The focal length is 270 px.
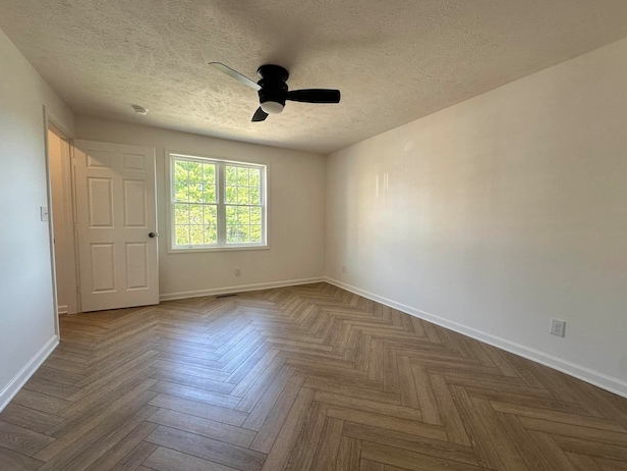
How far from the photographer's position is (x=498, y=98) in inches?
98.4

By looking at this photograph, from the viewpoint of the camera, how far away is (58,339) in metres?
2.46

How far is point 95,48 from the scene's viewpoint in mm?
1921

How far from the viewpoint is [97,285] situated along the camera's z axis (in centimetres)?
326

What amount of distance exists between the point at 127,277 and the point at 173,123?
6.79ft

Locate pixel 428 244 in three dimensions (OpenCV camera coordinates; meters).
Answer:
(1.36, 0.11, 3.18)

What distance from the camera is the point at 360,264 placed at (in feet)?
13.9

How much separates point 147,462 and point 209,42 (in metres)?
2.52

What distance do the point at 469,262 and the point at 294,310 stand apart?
2.10 meters

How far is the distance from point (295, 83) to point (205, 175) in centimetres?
227

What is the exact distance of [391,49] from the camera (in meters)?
1.95

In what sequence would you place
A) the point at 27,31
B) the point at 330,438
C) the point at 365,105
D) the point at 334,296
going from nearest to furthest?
the point at 330,438, the point at 27,31, the point at 365,105, the point at 334,296

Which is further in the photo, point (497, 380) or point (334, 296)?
point (334, 296)

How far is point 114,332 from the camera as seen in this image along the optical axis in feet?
8.78

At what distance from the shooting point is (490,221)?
260 centimetres

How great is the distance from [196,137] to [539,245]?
4.23 m

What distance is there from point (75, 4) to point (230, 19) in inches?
34.2

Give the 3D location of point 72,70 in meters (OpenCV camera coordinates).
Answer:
(-2.01, -1.37, 2.21)

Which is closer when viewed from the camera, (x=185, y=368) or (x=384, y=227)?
(x=185, y=368)

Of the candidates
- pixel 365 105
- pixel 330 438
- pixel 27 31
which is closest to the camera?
pixel 330 438

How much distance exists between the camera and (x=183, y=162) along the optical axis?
391 cm

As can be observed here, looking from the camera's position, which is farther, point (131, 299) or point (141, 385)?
point (131, 299)

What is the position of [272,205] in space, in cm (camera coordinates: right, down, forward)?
(-70, -51, 453)
